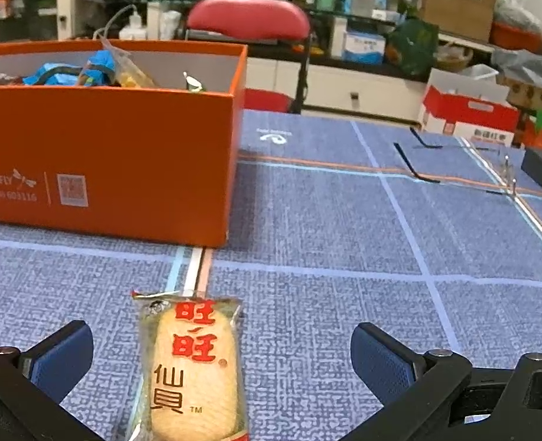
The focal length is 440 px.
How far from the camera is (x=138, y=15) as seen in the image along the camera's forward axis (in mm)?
1430

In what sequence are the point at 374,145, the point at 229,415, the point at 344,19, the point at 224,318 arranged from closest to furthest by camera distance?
the point at 229,415, the point at 224,318, the point at 374,145, the point at 344,19

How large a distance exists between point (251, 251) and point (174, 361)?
0.12m

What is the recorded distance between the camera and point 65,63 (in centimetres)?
36.3

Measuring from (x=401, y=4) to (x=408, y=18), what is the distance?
301 mm

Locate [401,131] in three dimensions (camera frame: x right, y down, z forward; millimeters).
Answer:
(163, -110, 524)

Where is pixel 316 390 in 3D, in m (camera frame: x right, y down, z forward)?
(0.022, 0.079, 0.194)

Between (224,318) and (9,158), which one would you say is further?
(9,158)

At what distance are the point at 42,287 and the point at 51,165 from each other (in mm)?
76

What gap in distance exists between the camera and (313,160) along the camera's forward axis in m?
0.42

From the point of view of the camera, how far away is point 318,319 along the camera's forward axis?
0.24 metres

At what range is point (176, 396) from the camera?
0.515ft

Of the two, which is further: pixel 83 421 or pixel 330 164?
pixel 330 164

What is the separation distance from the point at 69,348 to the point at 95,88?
16.7 cm

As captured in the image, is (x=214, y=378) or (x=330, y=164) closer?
(x=214, y=378)

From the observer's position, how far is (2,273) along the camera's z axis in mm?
231

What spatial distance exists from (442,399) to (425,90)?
5.040ft

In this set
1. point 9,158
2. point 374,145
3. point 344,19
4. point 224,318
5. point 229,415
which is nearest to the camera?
point 229,415

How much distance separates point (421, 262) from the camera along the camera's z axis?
294 mm

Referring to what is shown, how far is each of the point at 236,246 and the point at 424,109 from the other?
135.7 centimetres

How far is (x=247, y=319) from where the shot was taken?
230 mm

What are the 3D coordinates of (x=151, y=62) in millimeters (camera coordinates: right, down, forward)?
(-106, -144, 371)

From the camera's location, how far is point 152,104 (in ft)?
0.75
